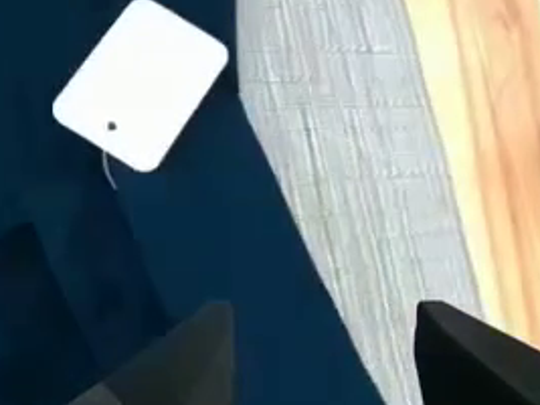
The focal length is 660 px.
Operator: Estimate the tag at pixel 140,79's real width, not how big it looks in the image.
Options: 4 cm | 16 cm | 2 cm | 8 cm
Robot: 4 cm
